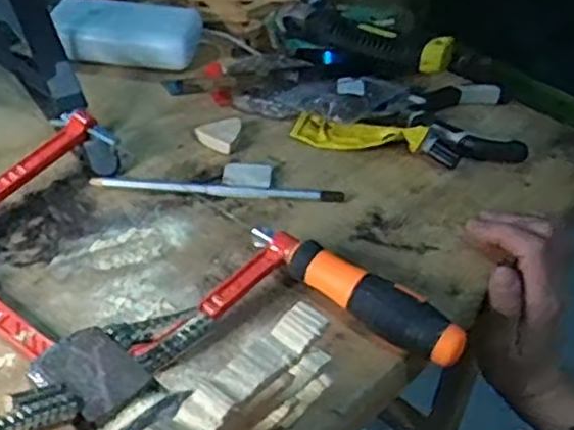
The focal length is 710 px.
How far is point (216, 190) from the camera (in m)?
0.480
